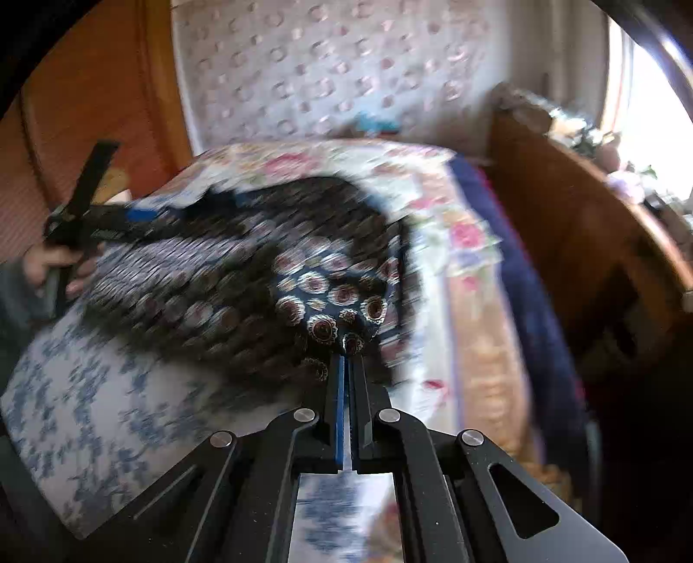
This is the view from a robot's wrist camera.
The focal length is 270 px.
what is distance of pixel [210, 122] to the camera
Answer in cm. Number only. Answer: 171.0
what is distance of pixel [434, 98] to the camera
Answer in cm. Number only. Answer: 149.8
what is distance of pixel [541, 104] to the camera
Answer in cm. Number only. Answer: 109.3
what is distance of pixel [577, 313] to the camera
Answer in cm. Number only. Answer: 96.0
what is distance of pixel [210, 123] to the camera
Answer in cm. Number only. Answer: 171.4
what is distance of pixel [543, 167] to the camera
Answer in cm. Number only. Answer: 114.6
